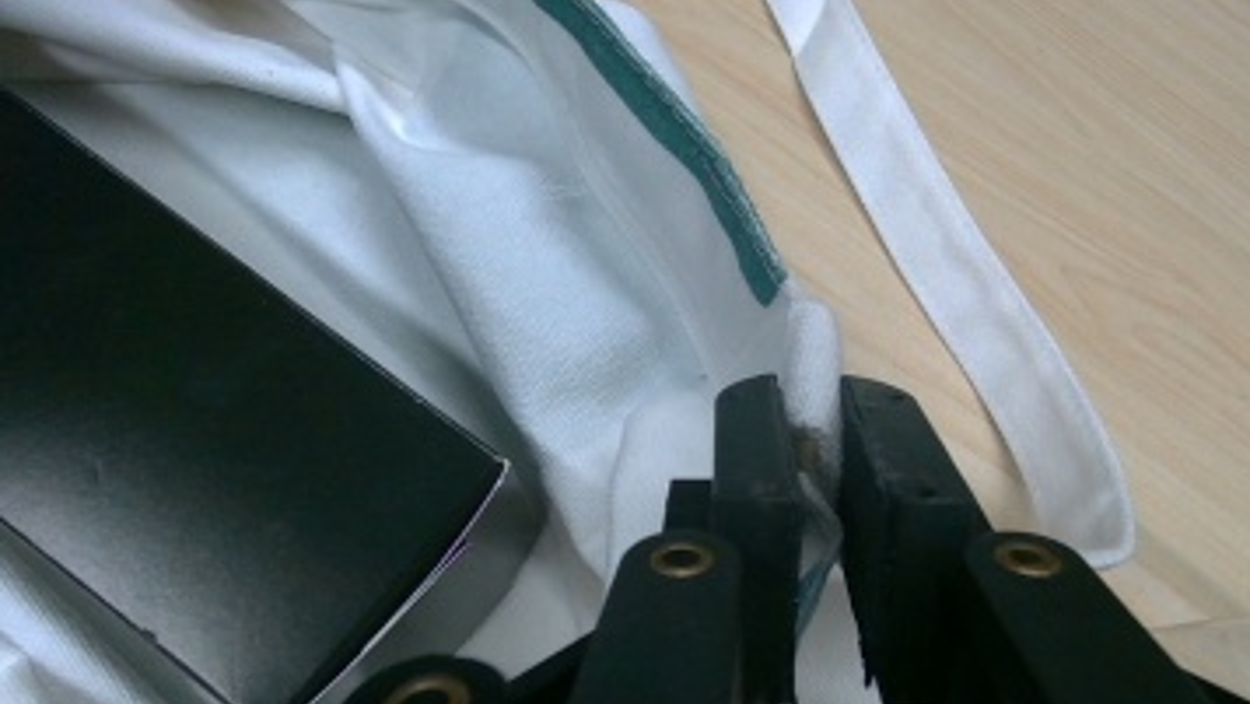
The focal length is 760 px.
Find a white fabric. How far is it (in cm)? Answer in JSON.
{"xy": [982, 313], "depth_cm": 20.9}
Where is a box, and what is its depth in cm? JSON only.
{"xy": [285, 523], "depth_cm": 11.1}
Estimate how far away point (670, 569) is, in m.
0.068
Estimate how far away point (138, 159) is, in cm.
18.9
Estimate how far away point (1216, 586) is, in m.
0.193
